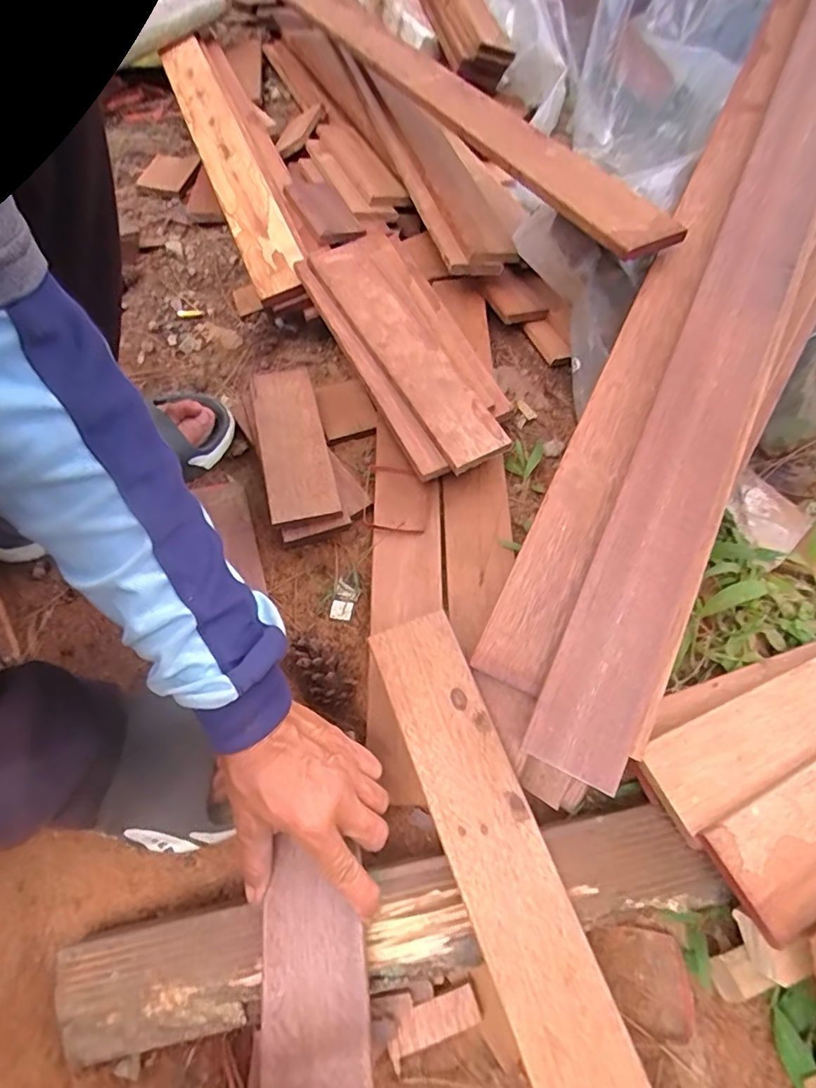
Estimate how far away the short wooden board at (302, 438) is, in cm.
53.5
